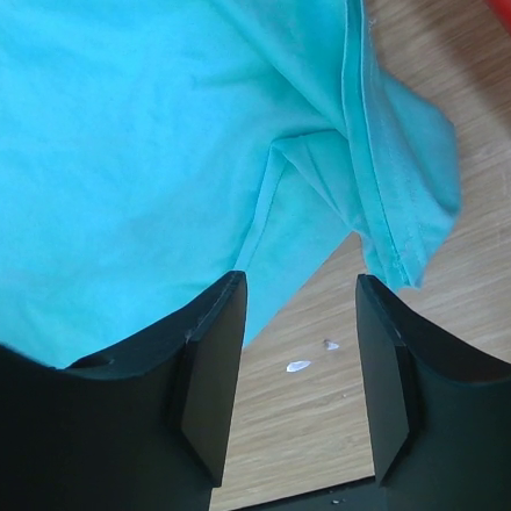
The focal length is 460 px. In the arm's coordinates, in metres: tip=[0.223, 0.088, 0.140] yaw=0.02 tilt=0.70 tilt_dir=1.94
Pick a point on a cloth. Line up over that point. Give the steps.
Cloth: pixel (159, 122)
Going straight down, the gripper lands at: (360, 220)
Error right in the picture ≈ -0.132 m
Error up in the picture ≈ 0.055 m
Picture right, in the arm's axes = (cos(yaw), sin(yaw)) = (cos(0.02), sin(0.02)) = (1.000, 0.020)
Picture up, in the arm's axes = (-sin(yaw), cos(yaw)) = (-0.020, 1.000)
Move = error right × picture right + error up × picture up = -0.132 × (1.000, 0.020) + 0.055 × (-0.020, 1.000) = (-0.133, 0.052) m
Goal = tip + move = (0.223, 0.088) + (-0.133, 0.052) = (0.090, 0.140) m
Distance to move = √((-0.133)² + 0.052²) = 0.143 m
Lined up before the move (within 0.02 m)? 0.143 ≥ 0.02, so no
